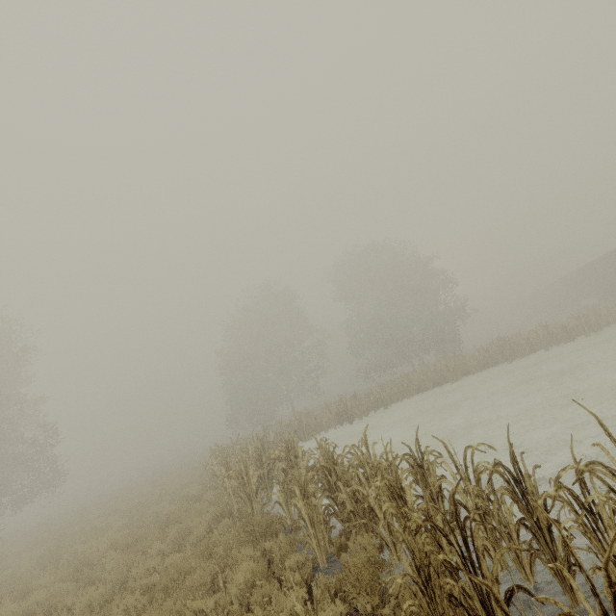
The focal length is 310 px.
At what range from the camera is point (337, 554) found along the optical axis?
5570 mm

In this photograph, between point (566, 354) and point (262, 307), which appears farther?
point (262, 307)

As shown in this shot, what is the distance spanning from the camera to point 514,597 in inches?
141

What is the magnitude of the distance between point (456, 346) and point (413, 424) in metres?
24.6

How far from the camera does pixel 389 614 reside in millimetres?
3875

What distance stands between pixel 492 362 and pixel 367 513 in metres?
21.8

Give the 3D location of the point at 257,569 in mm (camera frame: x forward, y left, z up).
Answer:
(5062, 831, -4295)

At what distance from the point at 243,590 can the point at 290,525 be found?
253 cm

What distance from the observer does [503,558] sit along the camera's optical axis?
4023mm

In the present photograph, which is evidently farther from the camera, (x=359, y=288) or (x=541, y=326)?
(x=359, y=288)

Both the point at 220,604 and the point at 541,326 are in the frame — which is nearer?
the point at 220,604

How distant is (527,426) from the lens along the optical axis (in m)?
9.48

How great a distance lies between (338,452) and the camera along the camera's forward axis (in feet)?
49.1

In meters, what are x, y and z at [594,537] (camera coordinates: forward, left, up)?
(2.54, -2.37, -1.90)

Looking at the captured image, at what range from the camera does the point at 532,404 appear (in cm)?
1191

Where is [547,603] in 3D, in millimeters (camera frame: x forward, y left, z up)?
(3371, -2618, -3239)

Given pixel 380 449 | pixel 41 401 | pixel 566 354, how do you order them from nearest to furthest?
pixel 380 449 < pixel 566 354 < pixel 41 401

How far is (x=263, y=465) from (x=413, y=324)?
29002 millimetres

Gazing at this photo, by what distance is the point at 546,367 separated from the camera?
59.5 ft

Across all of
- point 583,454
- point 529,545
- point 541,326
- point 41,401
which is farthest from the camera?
point 41,401

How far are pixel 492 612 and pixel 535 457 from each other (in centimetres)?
605
